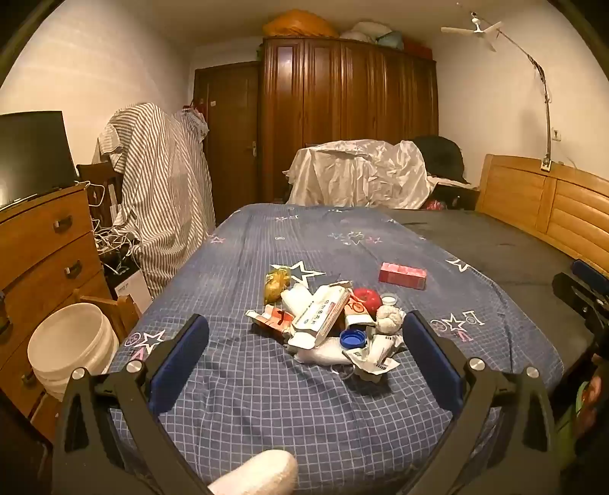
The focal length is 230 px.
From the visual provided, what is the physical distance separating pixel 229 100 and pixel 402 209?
226.3 centimetres

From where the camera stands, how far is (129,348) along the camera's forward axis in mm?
293

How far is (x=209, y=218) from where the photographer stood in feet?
6.837

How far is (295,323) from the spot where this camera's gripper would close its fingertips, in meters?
0.239

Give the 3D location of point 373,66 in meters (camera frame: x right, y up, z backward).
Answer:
(0.684, 1.935, -1.779)

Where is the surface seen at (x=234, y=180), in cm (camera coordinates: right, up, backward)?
(-84.1, 85.0, -255.2)

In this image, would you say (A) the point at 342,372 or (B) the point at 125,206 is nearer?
(A) the point at 342,372

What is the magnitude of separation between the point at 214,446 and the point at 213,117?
115.25 inches

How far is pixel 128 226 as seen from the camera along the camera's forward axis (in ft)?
3.271

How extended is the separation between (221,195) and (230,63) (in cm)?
167.6

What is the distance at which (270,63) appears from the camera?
1.699 metres

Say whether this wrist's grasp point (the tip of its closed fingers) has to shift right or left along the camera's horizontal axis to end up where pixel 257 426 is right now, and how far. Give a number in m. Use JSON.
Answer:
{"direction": "left", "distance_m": 0.059}

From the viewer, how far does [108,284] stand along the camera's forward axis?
0.751 m

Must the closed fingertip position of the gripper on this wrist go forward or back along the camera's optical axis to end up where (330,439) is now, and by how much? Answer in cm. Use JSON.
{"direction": "forward", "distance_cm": 7.8}

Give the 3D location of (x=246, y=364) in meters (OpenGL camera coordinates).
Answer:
(-0.091, -0.167, -0.318)

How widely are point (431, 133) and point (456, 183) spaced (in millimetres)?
998

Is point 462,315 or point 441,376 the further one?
point 462,315

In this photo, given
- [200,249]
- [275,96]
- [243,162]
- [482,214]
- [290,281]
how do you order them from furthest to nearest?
[243,162] → [275,96] → [482,214] → [200,249] → [290,281]

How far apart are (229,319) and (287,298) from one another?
0.387 feet

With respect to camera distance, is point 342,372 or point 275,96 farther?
point 275,96

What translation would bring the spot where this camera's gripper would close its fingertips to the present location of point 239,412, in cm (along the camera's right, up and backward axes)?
(-8.5, -16.6, -10.7)

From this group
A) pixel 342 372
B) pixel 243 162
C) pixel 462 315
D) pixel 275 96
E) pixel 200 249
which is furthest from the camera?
pixel 243 162

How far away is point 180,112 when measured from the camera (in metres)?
1.876

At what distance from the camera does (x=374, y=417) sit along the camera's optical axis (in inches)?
9.28

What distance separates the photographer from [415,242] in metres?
0.876

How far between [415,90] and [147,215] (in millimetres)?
2753

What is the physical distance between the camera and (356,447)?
0.197m
